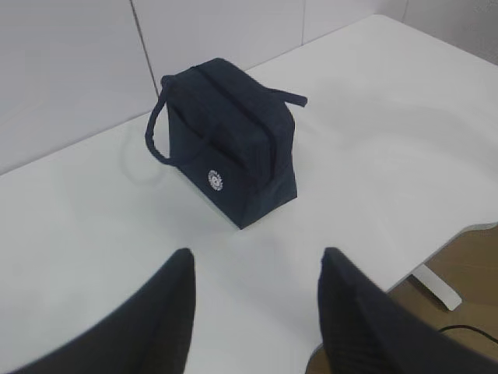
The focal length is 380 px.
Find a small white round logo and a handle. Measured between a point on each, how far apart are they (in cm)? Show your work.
Small white round logo: pixel (215, 179), depth ≈ 57.8 cm
Handle: pixel (175, 161), depth ≈ 61.0 cm
Difference across the image ≈ 7.2 cm
Depth difference = 61.0 - 57.8 = 3.2 cm
Distance = √(difference across the image² + depth difference²) = √(7.2² + 3.2²) = 7.9 cm
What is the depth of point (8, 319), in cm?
52.4
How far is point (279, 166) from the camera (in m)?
0.526
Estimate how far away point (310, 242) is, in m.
0.582
